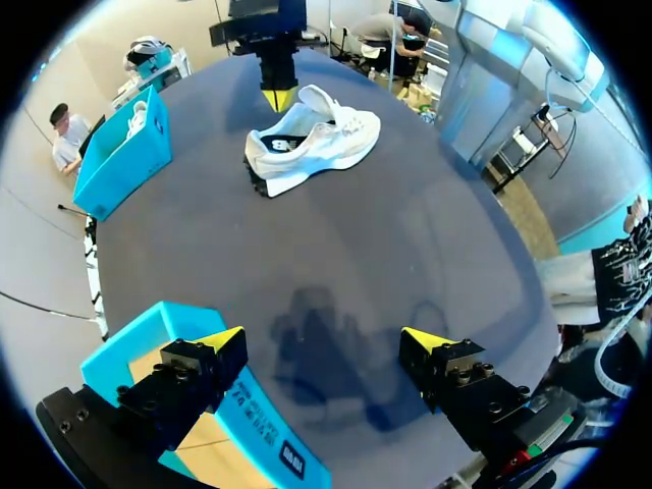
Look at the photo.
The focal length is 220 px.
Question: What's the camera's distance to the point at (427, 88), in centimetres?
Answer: 138.2 cm

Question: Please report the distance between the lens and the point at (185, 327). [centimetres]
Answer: 20.2 cm

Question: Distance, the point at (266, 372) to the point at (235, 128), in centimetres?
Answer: 53.7 cm

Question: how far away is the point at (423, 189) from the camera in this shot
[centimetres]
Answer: 39.5 cm

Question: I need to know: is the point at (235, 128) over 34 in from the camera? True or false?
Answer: false

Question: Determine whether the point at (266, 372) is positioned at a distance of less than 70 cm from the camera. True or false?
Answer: true

